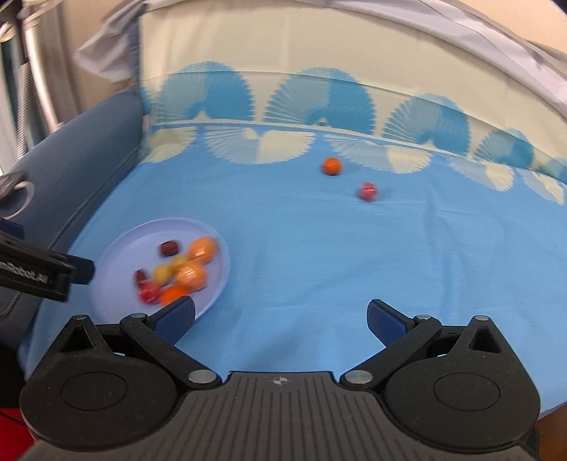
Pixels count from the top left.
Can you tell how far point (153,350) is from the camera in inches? Point (153,350) has a depth from the camera of 2.6 inches.
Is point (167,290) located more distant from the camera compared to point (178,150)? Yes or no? no
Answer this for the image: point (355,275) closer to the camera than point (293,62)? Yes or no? yes
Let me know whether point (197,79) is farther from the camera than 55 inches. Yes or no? no
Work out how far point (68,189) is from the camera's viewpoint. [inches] Seen from the camera, point (68,189) lies at a depth of 14.3 inches.
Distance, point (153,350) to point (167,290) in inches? The 3D distance between point (153,350) and point (167,290) comes to 10.1 inches.
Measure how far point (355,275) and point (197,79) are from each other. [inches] Between point (355,275) and point (197,79), the distance is 23.3 inches.
